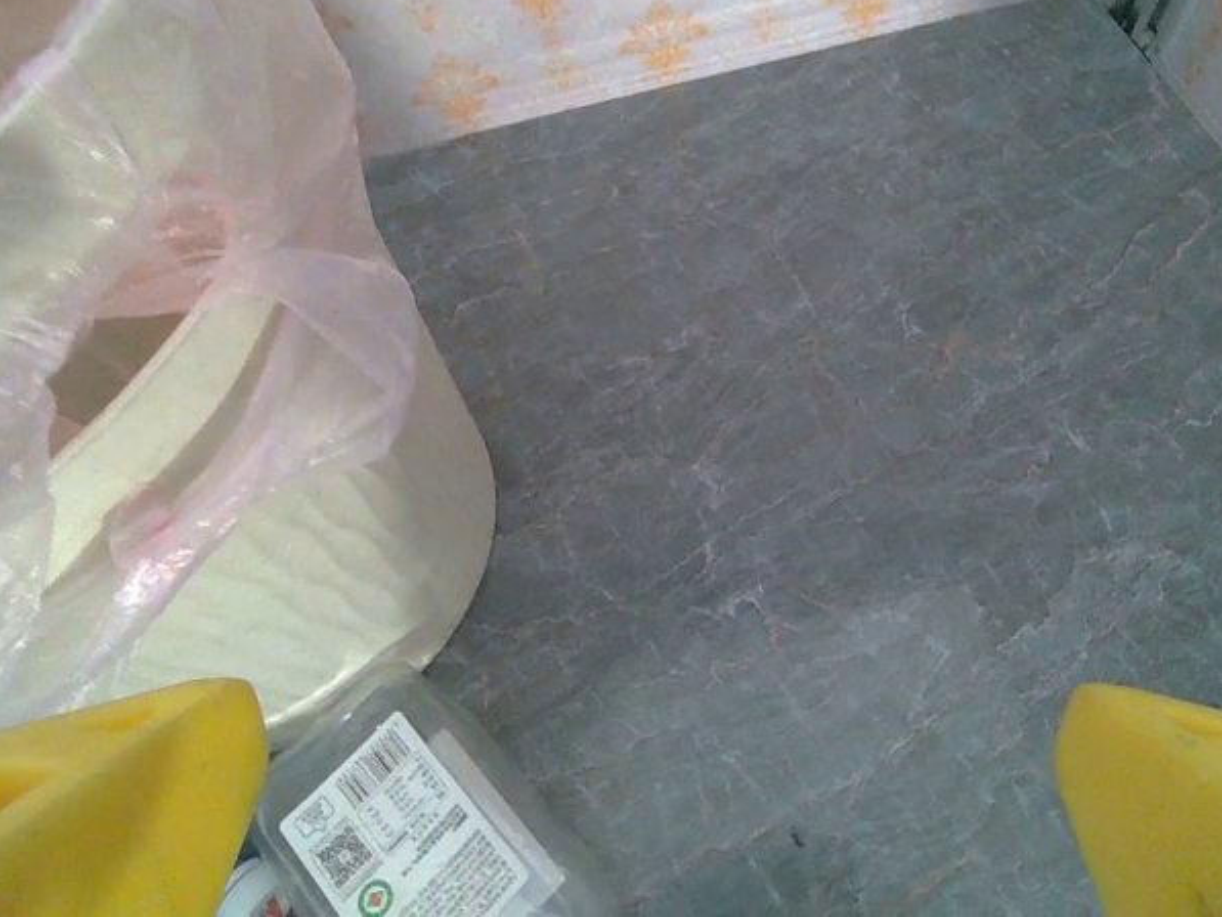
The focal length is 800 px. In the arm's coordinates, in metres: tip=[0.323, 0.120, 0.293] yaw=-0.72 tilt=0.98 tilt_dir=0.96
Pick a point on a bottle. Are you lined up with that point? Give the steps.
Bottle: at (394, 813)
Spot straight below the gripper: (764, 831)
Offset right in the image ≈ -0.139 m
Offset up in the image ≈ 0.005 m
Image right, in the arm's axes = (cos(yaw), sin(yaw)) = (cos(-0.72), sin(-0.72)) = (0.752, -0.659)
Image up, in the arm's axes = (-sin(yaw), cos(yaw)) = (0.659, 0.752)
Move = offset right · image right + offset up · image up = -0.139 · (0.752, -0.659) + 0.005 · (0.659, 0.752) = (-0.101, 0.095) m
Target = tip + move = (0.323, 0.120) + (-0.101, 0.095) = (0.222, 0.215) m
Length of the move = √((-0.101)² + 0.095²) = 0.139 m
Lined up (within 0.02 m)? 0.139 ≥ 0.02, so no
